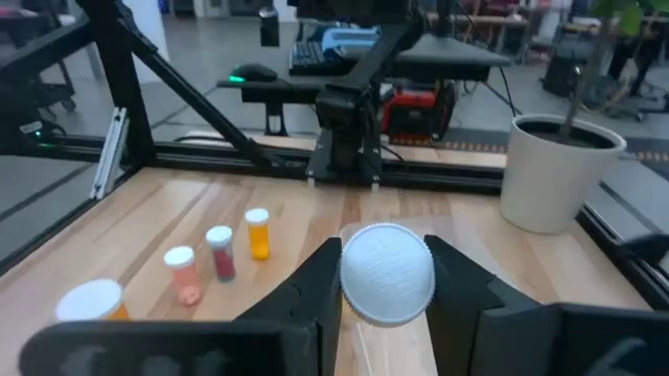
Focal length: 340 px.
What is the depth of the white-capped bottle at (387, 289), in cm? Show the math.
Physical span ≈ 2.6 cm
Opposite edges: (387, 224), (387, 326)
Span in pixels = 326 - 224 = 102 px
Depth = focal length × physical span / span in pixels = 340 × 2.6 / 102 = 8.7 cm
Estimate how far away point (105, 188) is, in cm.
52.1
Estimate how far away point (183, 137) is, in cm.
69.5
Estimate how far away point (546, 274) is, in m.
0.42
